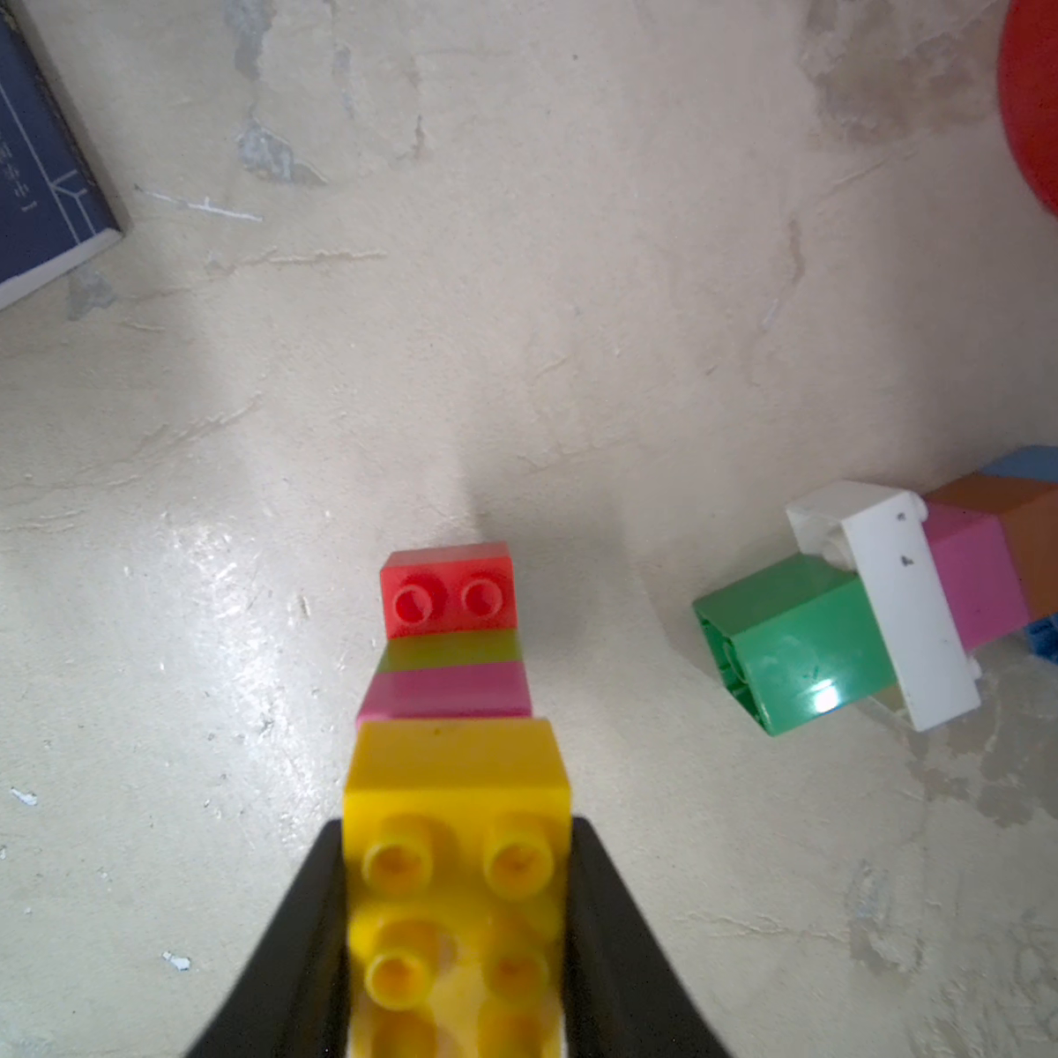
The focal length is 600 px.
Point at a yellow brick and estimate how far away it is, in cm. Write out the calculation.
Location: (456, 806)
Edges: (348, 888), (565, 888)
Span in pixels = 565 − 348 = 217 px
Actual span ≈ 2.9 cm
Depth = focal length × actual span ÷ span in pixels = 600 × 2.9 ÷ 217 = 8.0 cm
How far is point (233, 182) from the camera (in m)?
0.185
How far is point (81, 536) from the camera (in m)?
0.203
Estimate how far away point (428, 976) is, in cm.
7.5
